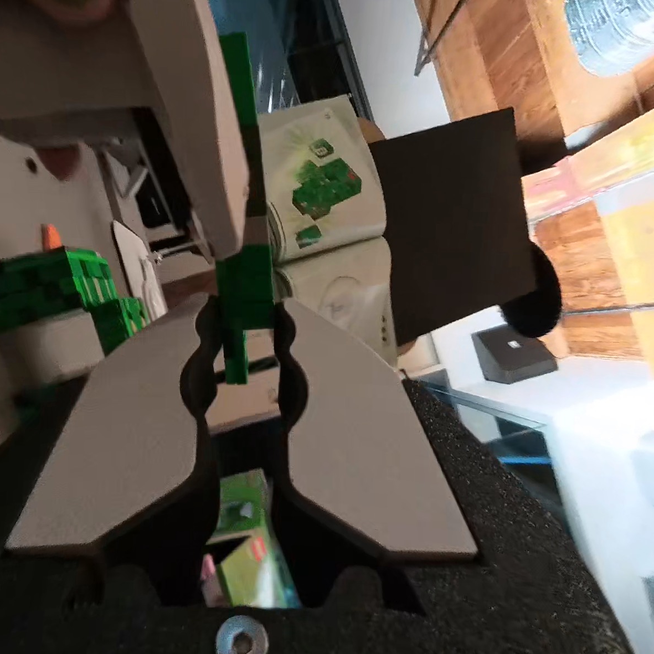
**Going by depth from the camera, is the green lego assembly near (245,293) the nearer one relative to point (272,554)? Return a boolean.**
True

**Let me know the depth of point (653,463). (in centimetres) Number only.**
286.9

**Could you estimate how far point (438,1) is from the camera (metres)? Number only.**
4.196

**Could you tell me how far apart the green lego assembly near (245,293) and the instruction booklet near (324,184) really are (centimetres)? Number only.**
46.1

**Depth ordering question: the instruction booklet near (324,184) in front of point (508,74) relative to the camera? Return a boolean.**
True

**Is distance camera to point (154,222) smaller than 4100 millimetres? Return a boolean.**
True

